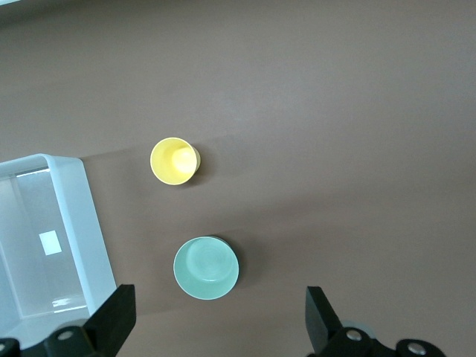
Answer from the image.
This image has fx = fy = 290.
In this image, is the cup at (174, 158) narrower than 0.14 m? Yes.
